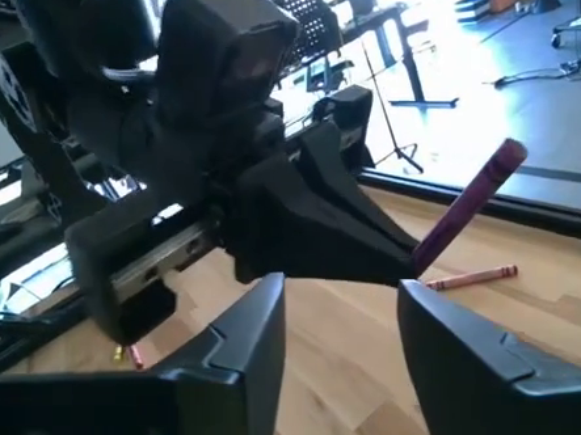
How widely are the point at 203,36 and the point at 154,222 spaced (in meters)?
0.07

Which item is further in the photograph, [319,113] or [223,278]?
[223,278]

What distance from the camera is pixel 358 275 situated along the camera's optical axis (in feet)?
0.58

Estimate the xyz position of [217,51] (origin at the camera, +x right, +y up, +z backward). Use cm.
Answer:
(-2.8, 6.4, -16.5)

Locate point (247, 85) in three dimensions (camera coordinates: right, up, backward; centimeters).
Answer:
(-1.9, 5.8, -19.0)

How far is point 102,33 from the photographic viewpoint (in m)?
0.19

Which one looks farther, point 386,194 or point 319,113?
point 386,194

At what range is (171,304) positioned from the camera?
0.18 m

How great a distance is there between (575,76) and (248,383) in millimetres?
3396

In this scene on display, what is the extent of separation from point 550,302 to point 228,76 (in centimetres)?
32.3

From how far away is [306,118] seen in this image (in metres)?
0.23

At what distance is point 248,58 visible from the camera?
176 mm

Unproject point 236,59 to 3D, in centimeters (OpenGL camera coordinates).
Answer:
(-2.1, 6.3, -17.2)

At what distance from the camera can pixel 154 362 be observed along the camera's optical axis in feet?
1.64

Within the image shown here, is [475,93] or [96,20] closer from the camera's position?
[96,20]

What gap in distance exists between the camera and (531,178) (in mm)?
1975

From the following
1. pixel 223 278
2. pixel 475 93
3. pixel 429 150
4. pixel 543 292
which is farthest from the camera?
pixel 475 93

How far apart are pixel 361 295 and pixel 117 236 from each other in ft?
1.14

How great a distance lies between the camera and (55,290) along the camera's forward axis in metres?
0.78

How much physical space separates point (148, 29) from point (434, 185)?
42.8 centimetres

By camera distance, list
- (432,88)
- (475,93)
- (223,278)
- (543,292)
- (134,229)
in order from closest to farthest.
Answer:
(134,229), (543,292), (223,278), (475,93), (432,88)

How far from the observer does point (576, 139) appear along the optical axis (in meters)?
2.10

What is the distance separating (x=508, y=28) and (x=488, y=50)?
564 millimetres
